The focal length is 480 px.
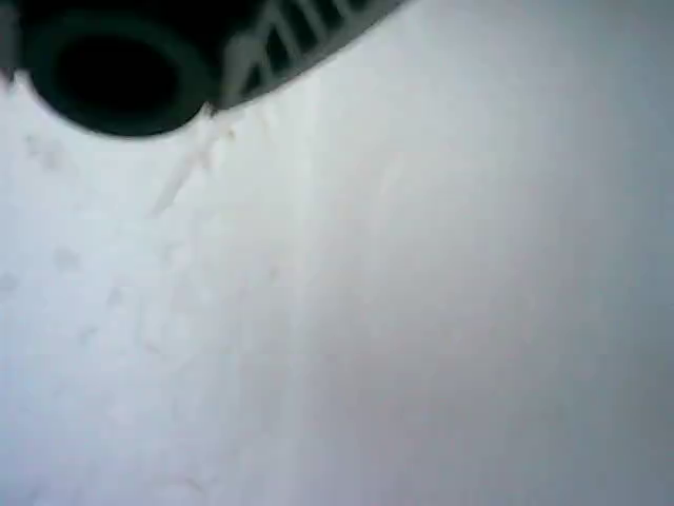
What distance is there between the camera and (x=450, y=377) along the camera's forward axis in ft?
0.79

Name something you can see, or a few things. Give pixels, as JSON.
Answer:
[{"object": "dark tubular sleeve", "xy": [116, 69]}]

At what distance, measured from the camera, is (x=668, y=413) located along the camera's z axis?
0.811 ft
